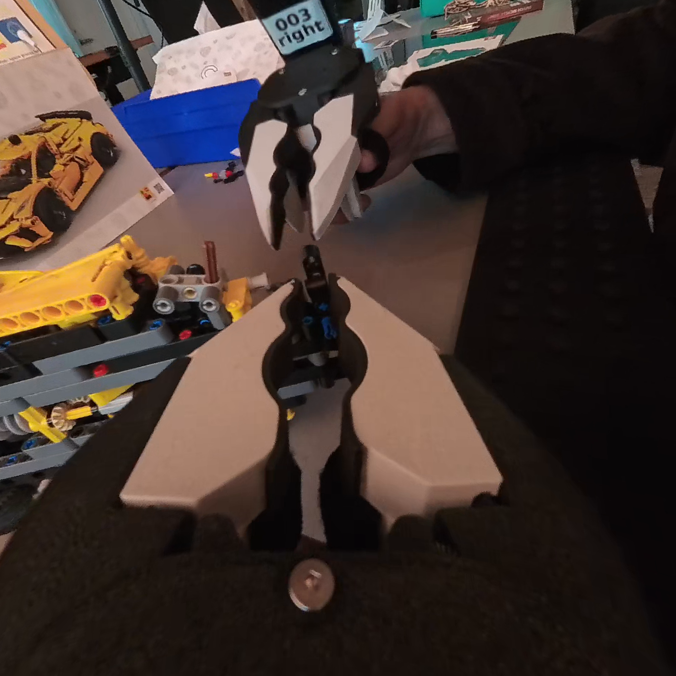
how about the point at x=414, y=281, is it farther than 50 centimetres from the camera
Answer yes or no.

No

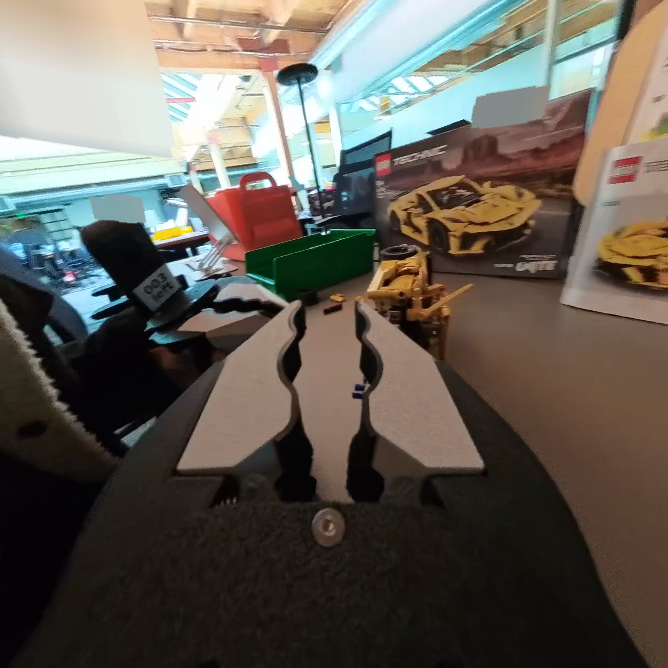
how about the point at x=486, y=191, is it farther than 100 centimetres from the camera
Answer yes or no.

No

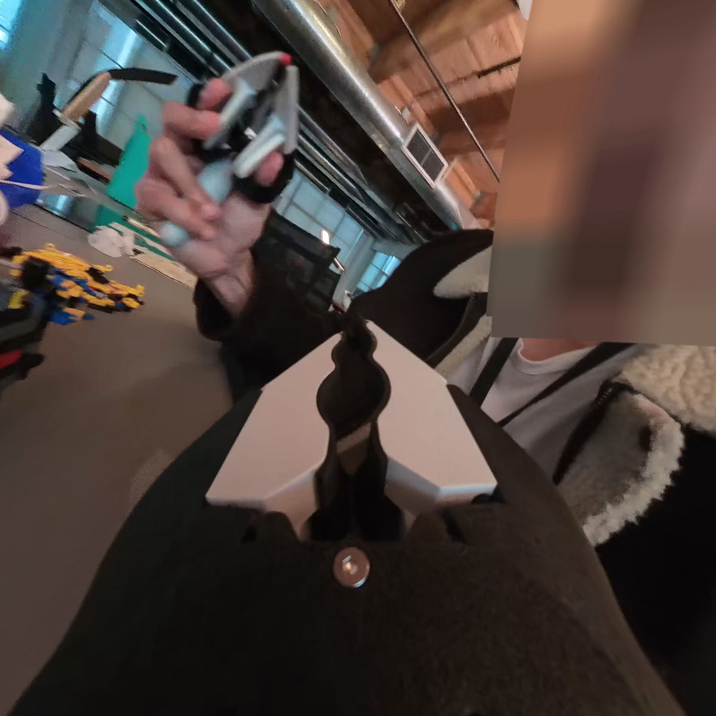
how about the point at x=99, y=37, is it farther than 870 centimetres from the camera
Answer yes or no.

No

